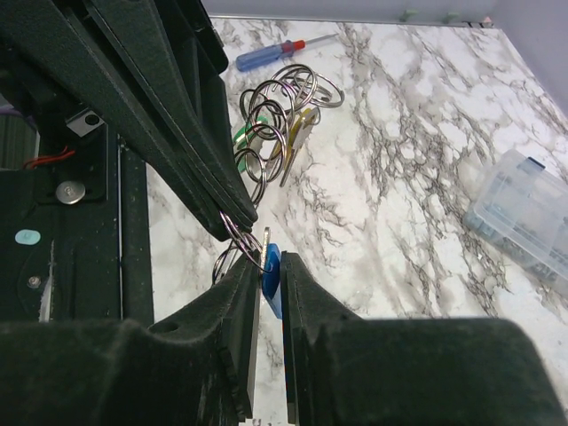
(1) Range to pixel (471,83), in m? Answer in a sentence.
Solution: The camera is separated from pixel (471,83) by 0.609 meters.
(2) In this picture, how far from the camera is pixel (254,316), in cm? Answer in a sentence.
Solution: Pixel (254,316) sits 11.4 centimeters from the camera.
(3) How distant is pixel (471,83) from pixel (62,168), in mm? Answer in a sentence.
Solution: The distance separating pixel (62,168) and pixel (471,83) is roughly 646 millimeters.
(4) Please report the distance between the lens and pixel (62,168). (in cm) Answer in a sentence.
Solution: In this image, the depth of pixel (62,168) is roughly 38.8 centimeters.
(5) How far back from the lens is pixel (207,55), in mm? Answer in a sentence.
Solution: The distance from the camera to pixel (207,55) is 154 millimeters.
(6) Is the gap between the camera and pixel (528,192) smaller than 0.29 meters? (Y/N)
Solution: N
